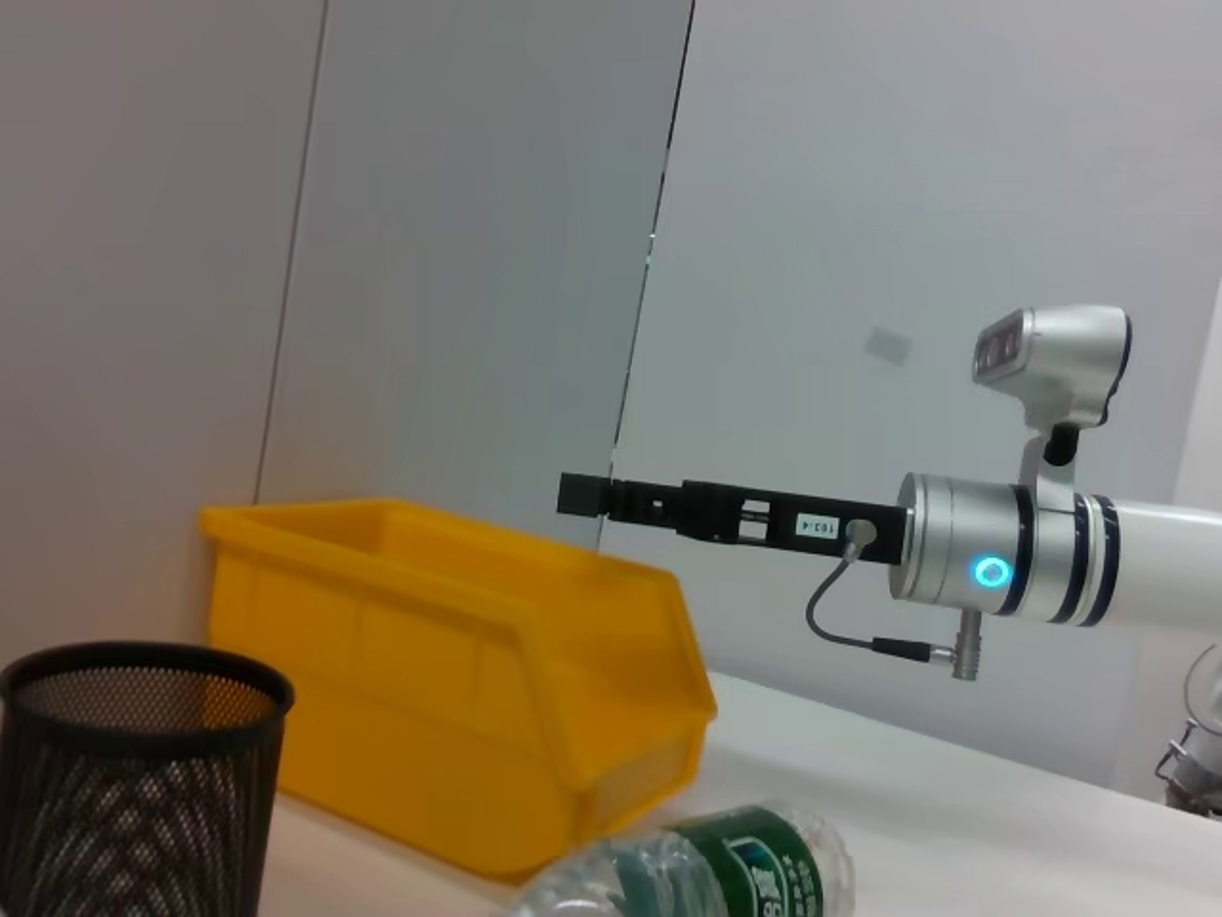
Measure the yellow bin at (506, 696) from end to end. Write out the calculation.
Real span ≈ 23.7 cm
Edges: (210, 626), (700, 755)
Span in the image = √((700 - 210)² + (755 - 626)²) = 507 px
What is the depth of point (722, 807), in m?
0.611
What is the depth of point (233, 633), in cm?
53.9
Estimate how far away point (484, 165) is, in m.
0.681
